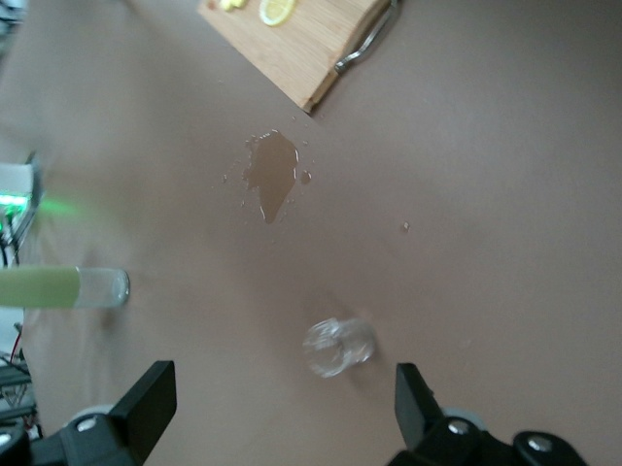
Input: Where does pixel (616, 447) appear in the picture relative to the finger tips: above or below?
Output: Pixel (616, 447) appears below the finger tips in the picture.
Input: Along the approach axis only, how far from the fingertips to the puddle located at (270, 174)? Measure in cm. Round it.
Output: That'd be 35 cm.
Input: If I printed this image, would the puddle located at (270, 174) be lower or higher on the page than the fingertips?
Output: The puddle located at (270, 174) is higher in the image.
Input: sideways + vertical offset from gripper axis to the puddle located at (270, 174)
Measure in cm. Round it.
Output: It's 4 cm left and 10 cm up in the gripper's frame.
